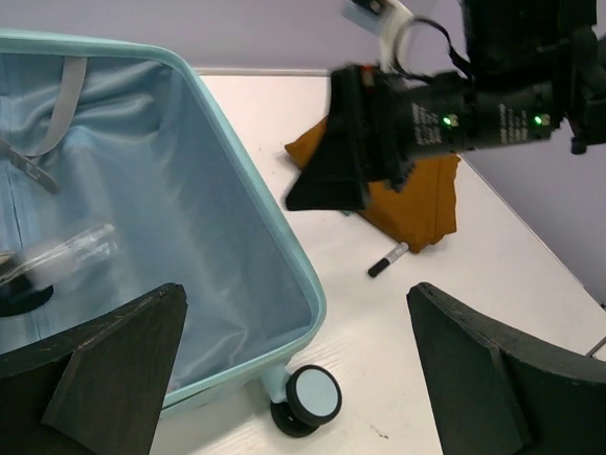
- So how far away from us is the spot at column 5, row 150 in this picture? No need to be exact.
- 0.47 m
- So how far away from us is the spot at column 529, row 227 in this picture? No need to be exact.
- 0.79 m
- So how far away from us is the spot at column 393, row 144 in this picture? No need to be exact.
- 0.29 m
- So how far away from us is the spot at column 456, row 39 in this picture? No need to be exact.
- 0.91 m
- So how far away from us is the spot at column 110, row 333 in this picture? No need to be exact.
- 0.09 m
- So how far away from us is the spot at column 219, row 296 in this picture? No need to be exact.
- 0.45 m
- How much distance separates the camera from the spot at column 395, row 436? No need to be exact.
- 0.43 m
- Distance, the spot at column 219, row 296 to the spot at column 393, row 144? No need to be exact.
- 0.26 m
